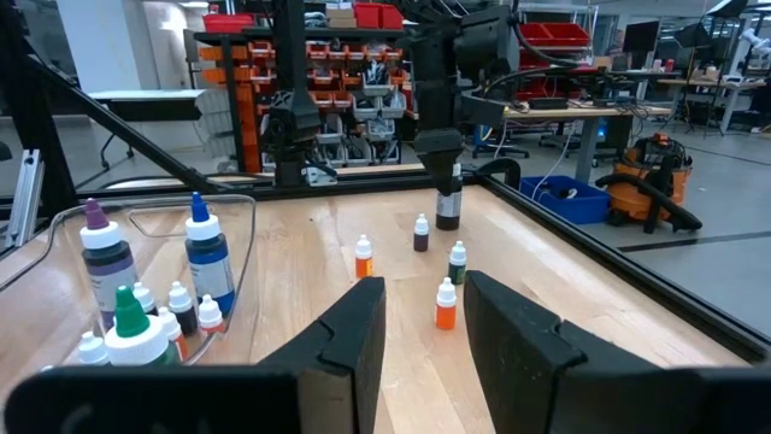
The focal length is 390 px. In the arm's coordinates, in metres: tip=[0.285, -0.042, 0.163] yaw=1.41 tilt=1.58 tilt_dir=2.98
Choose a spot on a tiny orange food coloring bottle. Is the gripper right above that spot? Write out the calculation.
Tiny orange food coloring bottle: pixel (446, 297)
Spot straight below the gripper: below the picture
Offset right in the picture ≈ 0.042 m
Offset up in the picture ≈ 0.210 m
Picture right, in the arm's axes = (cos(yaw), sin(yaw)) = (cos(1.41), sin(1.41)) = (0.160, 0.987)
Picture up, in the arm's axes = (-sin(yaw), cos(yaw)) = (-0.987, 0.160)
Move = offset right * picture right + offset up * picture up = 0.042 * (0.160, 0.987) + 0.210 * (-0.987, 0.160) = (-0.201, 0.075) m
Target = tip + move = (0.285, -0.042) + (-0.201, 0.075) = (0.084, 0.033) m
Length of the move = sqrt((-0.201)^2 + 0.075^2) = 0.215 m
Lined up (within 0.02 m)? 0.215 >= 0.02, so no
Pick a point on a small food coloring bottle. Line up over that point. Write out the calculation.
Small food coloring bottle: pixel (422, 223)
Spot straight below the gripper: below the picture
Offset right in the picture ≈ 0.034 m
Offset up in the picture ≈ 0.377 m
Picture right, in the arm's axes = (cos(yaw), sin(yaw)) = (cos(1.41), sin(1.41)) = (0.160, 0.987)
Picture up, in the arm's axes = (-sin(yaw), cos(yaw)) = (-0.987, 0.160)
Move = offset right * picture right + offset up * picture up = 0.034 * (0.160, 0.987) + 0.377 * (-0.987, 0.160) = (-0.367, 0.094) m
Target = tip + move = (0.285, -0.042) + (-0.367, 0.094) = (-0.082, 0.052) m
Length of the move = sqrt((-0.367)^2 + 0.094^2) = 0.379 m
Lined up already (within 0.02 m)? 0.379 >= 0.02, so no
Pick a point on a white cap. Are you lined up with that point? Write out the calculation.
White cap: pixel (92, 350)
Spot straight below the gripper: below the picture
Offset right in the picture ≈ -0.210 m
Offset up in the picture ≈ 0.117 m
Picture right, in the arm's axes = (cos(yaw), sin(yaw)) = (cos(1.41), sin(1.41)) = (0.160, 0.987)
Picture up, in the arm's axes = (-sin(yaw), cos(yaw)) = (-0.987, 0.160)
Move = offset right * picture right + offset up * picture up = -0.210 * (0.160, 0.987) + 0.117 * (-0.987, 0.160) = (-0.149, -0.189) m
Target = tip + move = (0.285, -0.042) + (-0.149, -0.189) = (0.136, -0.231) m
Length of the move = sqrt((-0.149)^2 + (-0.189)^2) = 0.241 m
Lined up (within 0.02 m)? 0.241 >= 0.02, so no
